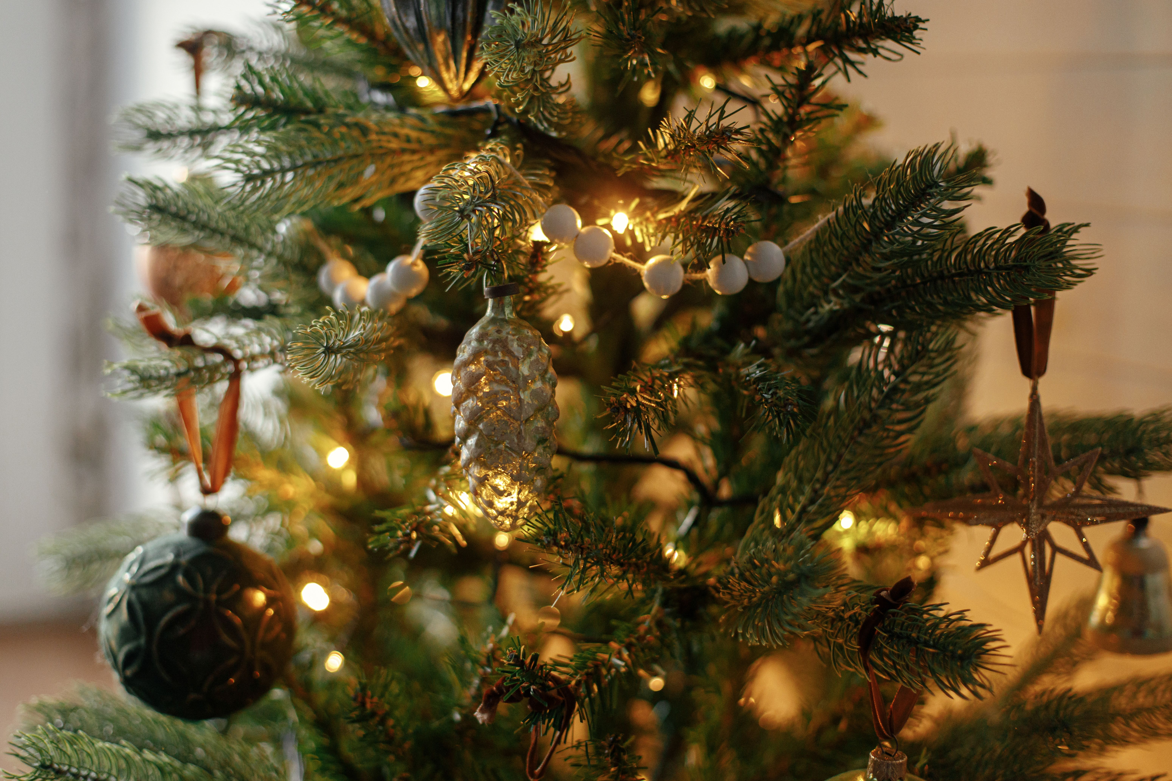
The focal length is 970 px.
Can I get the width of the ornament hanging loop near (1037, 309)? Tell me briefly.
0.015 meters

From the camera's point of view, is the copper ribbon hanger near (191, 405) or the gold pinecone ornament near (505, 411) farther away? Tell me briefly.
The copper ribbon hanger.

The ornament hanging loop near (1037, 309) — real length? Tell me briefly.
My estimate is 0.076 meters.

Determine whether the dark green ball ornament near (197, 621) is narrower than 0.048 meters. Answer yes or no.
No.

How wide must the gripper open to fit around the copper ribbon hanger near (191, 405)? Tell me briefly.
Around 0.029 meters, I'd say.

What's the gold pinecone ornament near (505, 411)'s width? Tell me briefly.
Best guess: 0.037 meters.

How far does the gold pinecone ornament near (505, 411) extend at its longest? Tell me briefly.
It's about 0.089 meters long.

